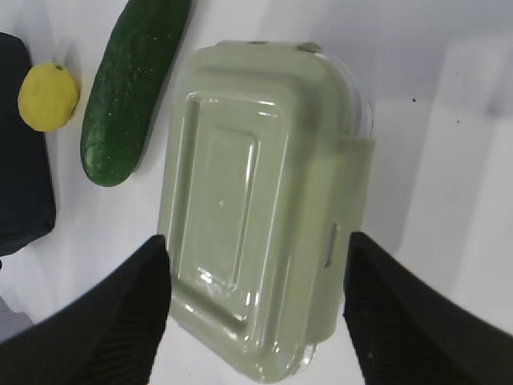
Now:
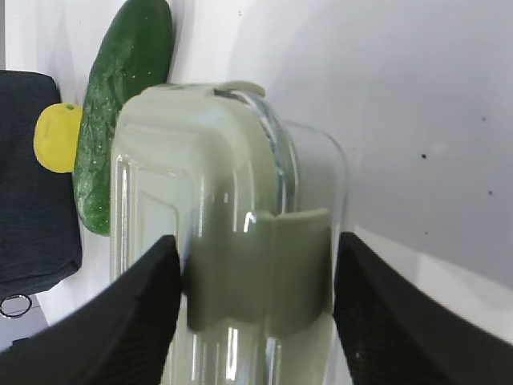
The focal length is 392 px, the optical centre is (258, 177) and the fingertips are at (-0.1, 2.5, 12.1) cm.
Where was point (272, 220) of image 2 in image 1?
[347, 140]
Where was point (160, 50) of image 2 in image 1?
[179, 17]
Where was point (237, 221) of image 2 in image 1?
[321, 140]
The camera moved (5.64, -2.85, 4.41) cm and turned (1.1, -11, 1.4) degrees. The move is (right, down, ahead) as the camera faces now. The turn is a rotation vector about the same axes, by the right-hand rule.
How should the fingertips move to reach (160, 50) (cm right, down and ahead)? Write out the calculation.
Same point in image 1: (179, 17)
Lens distortion: small
Without the rotation = (179, 17) rotated by (-1.1, 11, -1.4) degrees = (252, 30)
Shift in x = 252 - 160 = 92 px
Pixels from centre = 252 - 258 = -6 px
Depth = (focal length × move right - pixels from centre × move ahead) / shift = (392 × 5.64 - (-6) × 4.41) / 92 = (2210.88 - (-26.46)) / 92 = 2237.34 / 92 = 24.3 cm
Right of the camera = (x - centre x) × depth / focal length = (160 - 258) × 24.3 / 392 = -6.1 cm
Down from the camera = (y - centre y) × depth / focal length = (50 - 177) × 24.3 / 392 = -7.9 cm
From the fingertips = (right, down, depth) - fingertips = (-6.1, -7.9, 24.3) - (-0.1, 2.5, 12.1) = (-6.0, -10.4, 12.2) cm
Is that point where the fingertips would close? no
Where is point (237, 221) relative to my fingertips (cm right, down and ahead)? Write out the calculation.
Same point in image 1: (321, 140)
Lens distortion: small
Without the rotation = (321, 140) rotated by (-1.1, 11, -1.4) degrees = (401, 143)
Shift in x = 401 - 237 = 164 px
Pixels from centre = 401 - 258 = 143 px
Depth = (focal length × move right - pixels from centre × move ahead) / shift = (392 × 5.64 - 143 × 4.41) / 164 = (2210.88 - 630.63) / 164 = 1580.25 / 164 = 9.6 cm
Right of the camera = (x - centre x) × depth / focal length = (237 - 258) × 9.6 / 392 = -0.5 cm
Down from the camera = (y - centre y) × depth / focal length = (221 - 177) × 9.6 / 392 = 1.1 cm
From the fingertips = (right, down, depth) - fingertips = (-0.5, 1.1, 9.6) - (-0.1, 2.5, 12.1) = (-0.4, -1.4, -2.5) cm
Is that point where the fingertips would close? no
